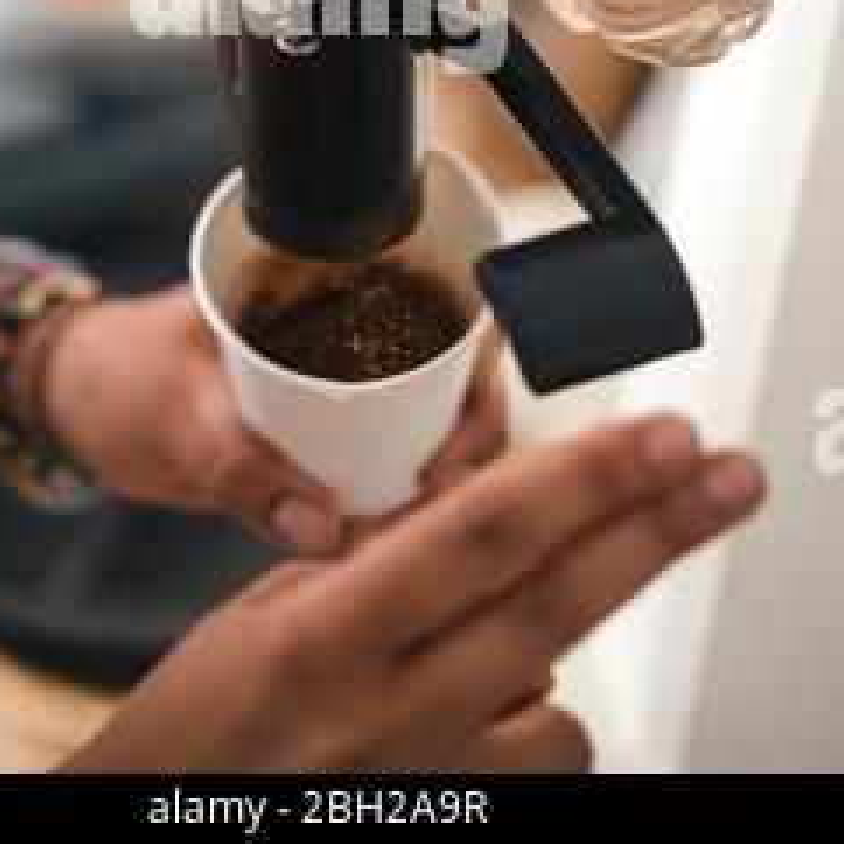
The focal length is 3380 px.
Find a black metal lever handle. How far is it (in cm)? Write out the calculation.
Position in the image: (590, 260)
Opposite edges: (516, 29), (618, 372)
Span in the image = √((618 − 516)² + (372 − 29)²) = 358 px
True span ≈ 7.2 cm
Depth = focal length × true span ÷ span in the image = 3380 × 7.2 ÷ 358 = 68.0 cm
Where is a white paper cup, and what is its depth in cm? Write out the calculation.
Position in the image: (355, 411)
Opposite edges: (320, 481), (432, 148)
Span in the image = √((432 − 320)² + (481 − 148)²) = 351 px
True span ≈ 8.2 cm
Depth = focal length × true span ÷ span in the image = 3380 × 8.2 ÷ 351 = 79.0 cm
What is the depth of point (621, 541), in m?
0.884
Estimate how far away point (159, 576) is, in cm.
107.3
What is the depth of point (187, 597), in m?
1.062
